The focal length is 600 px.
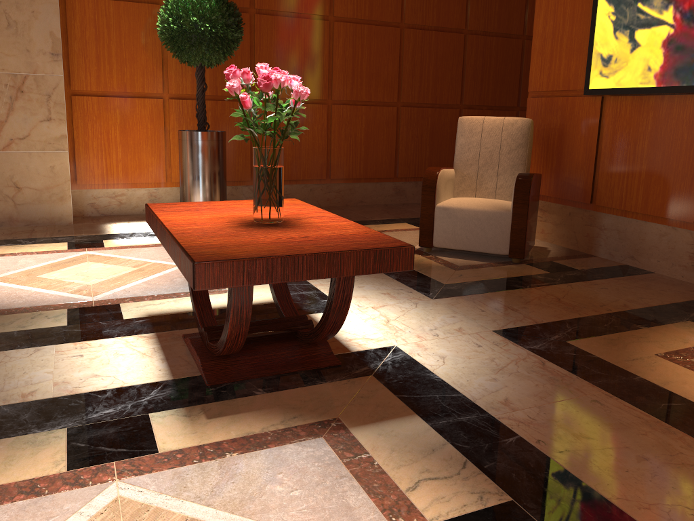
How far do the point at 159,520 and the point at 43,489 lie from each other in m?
0.34

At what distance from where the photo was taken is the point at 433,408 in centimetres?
201

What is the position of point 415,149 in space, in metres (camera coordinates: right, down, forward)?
(0.75, -0.95, 6.58)

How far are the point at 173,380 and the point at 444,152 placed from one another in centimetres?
511

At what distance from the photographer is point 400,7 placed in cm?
618

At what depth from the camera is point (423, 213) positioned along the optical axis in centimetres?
422

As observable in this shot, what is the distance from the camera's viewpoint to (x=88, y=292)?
315 cm

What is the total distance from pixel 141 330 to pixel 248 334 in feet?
1.92

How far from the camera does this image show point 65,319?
275 centimetres

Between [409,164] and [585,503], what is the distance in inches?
207

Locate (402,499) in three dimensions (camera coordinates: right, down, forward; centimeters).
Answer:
(14, 67, 153)

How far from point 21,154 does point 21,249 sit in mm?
1056

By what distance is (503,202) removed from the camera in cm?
421

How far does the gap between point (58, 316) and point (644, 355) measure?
8.53ft

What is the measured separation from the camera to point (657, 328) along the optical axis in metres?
2.84

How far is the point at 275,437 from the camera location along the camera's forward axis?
180cm

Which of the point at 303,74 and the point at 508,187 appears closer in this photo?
the point at 508,187

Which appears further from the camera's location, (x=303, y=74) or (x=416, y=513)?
(x=303, y=74)

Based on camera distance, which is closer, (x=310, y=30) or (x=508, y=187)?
(x=508, y=187)

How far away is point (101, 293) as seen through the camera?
3151 mm

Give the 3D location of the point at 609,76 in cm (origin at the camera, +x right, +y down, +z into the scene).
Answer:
(176, -106, 401)

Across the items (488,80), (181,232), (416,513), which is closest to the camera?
(416,513)

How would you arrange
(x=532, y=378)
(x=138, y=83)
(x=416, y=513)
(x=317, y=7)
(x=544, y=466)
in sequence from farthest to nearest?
(x=317, y=7) > (x=138, y=83) > (x=532, y=378) > (x=544, y=466) > (x=416, y=513)
